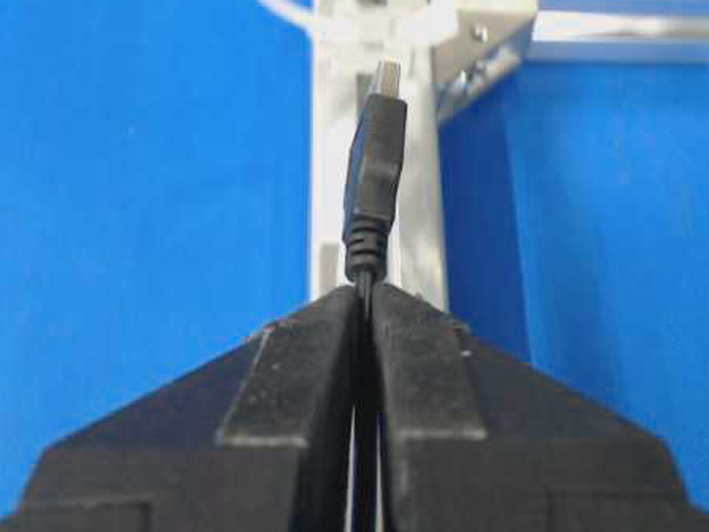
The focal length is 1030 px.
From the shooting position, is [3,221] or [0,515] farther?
[3,221]

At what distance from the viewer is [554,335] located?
23.9 centimetres

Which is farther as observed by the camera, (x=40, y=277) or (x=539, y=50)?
(x=539, y=50)

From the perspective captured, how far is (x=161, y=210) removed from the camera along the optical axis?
0.832 feet

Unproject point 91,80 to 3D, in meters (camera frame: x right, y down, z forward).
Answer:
(-0.069, -0.049, 0.273)

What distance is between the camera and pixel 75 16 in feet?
0.932

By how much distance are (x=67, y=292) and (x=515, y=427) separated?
0.177 metres

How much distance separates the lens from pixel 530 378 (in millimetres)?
98

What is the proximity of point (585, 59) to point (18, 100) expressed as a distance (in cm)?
15.0

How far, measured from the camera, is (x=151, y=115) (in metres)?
0.268

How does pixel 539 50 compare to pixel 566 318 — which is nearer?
pixel 566 318

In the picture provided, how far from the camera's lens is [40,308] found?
0.239 metres

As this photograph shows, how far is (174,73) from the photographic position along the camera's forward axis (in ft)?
0.903

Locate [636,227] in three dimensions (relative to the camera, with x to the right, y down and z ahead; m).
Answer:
(0.070, -0.009, 0.255)

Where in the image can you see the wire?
(374, 183)

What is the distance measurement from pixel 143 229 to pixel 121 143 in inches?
1.06

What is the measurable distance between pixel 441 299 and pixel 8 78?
13.5cm

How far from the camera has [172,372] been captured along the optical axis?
0.232 meters
